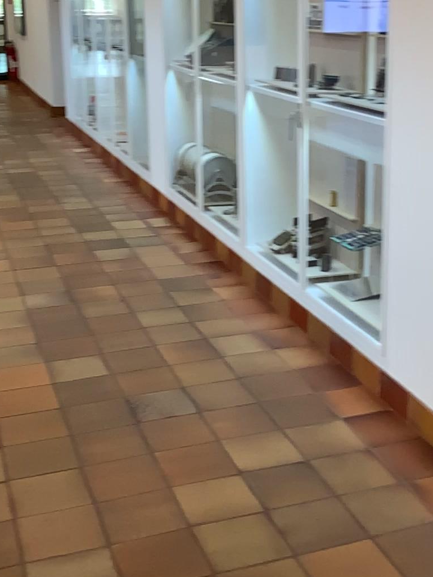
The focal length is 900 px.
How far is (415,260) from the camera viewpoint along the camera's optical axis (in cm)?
333

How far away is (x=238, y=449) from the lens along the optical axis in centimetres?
337

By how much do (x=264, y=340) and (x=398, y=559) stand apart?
1.75 m

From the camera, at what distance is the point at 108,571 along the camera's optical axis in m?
2.71

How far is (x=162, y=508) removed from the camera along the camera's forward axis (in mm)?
3014

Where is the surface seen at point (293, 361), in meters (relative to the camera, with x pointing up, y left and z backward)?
(-0.33, -0.35, -4.12)

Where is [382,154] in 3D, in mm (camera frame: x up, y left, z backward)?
(514, -640, -3397)

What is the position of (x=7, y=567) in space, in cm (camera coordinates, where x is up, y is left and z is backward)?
(-80, 60, -275)

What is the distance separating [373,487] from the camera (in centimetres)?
309

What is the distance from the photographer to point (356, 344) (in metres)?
3.97

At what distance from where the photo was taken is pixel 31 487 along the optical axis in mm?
3156

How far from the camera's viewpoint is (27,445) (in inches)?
135

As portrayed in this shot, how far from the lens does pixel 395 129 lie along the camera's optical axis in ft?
10.8
